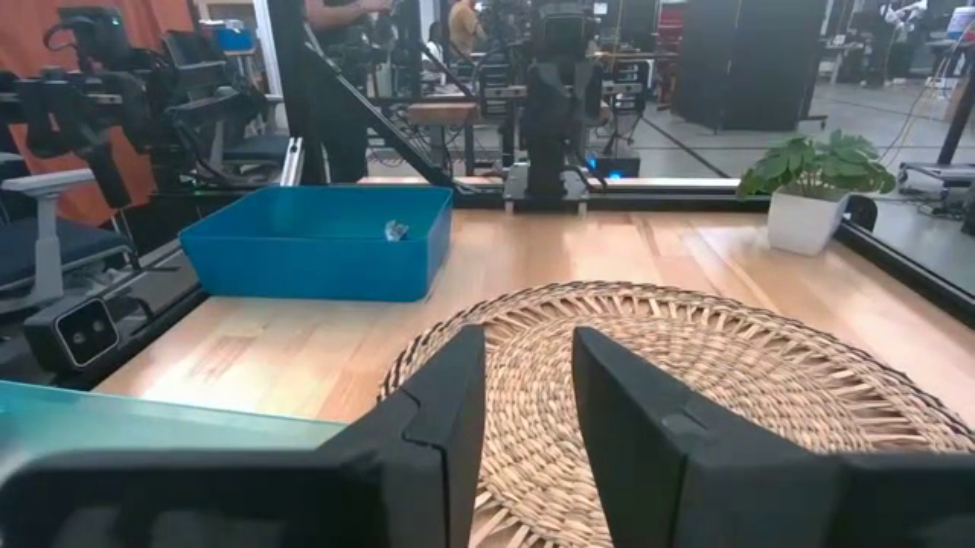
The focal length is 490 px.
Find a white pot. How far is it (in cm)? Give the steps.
Position in the image: (803, 218)
Endpoints: (804, 253), (808, 198)
Span in pixels = sqrt((808 - 804)**2 + (253 - 198)**2) = 55 px
Actual span ~ 6.5 cm
Distance from the camera = focal length * actual span / span in pixels = 490 * 6.5 / 55 = 57.9 cm
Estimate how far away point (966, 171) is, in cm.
313.1
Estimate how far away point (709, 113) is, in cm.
437.9
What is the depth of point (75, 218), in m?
2.015
